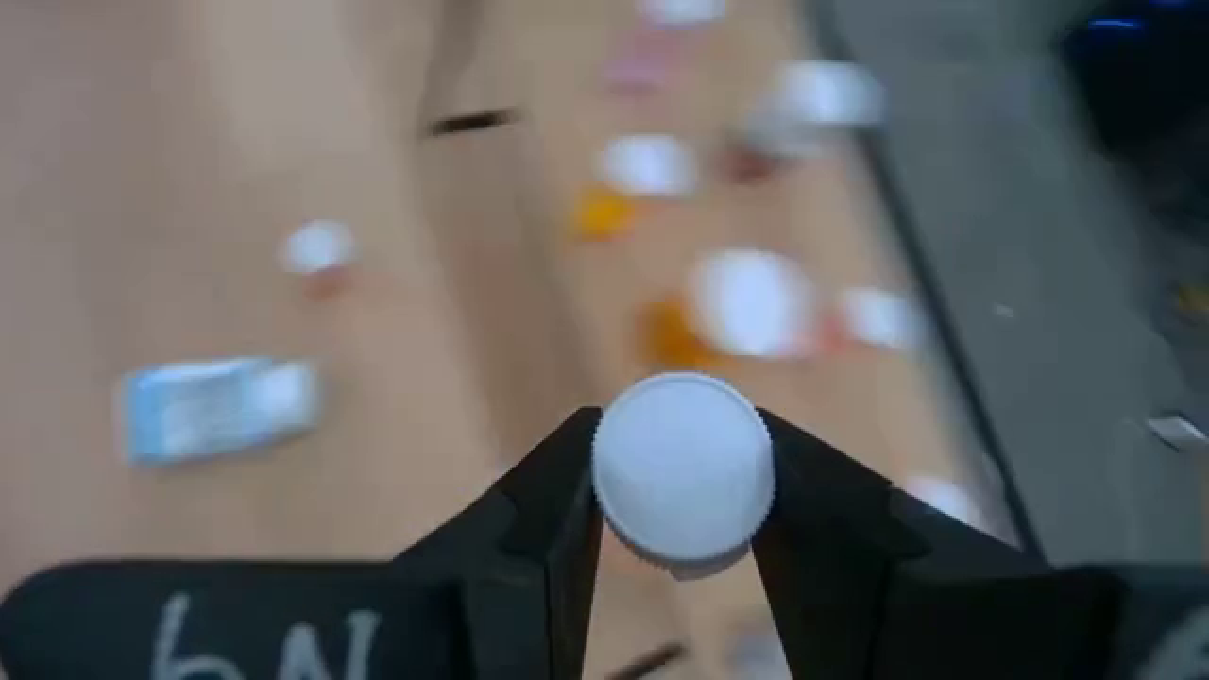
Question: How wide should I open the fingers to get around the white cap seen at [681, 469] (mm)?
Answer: The white cap seen at [681, 469]: about 25 millimetres.

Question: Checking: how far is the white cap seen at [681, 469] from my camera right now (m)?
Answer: Close to 0.088 metres.

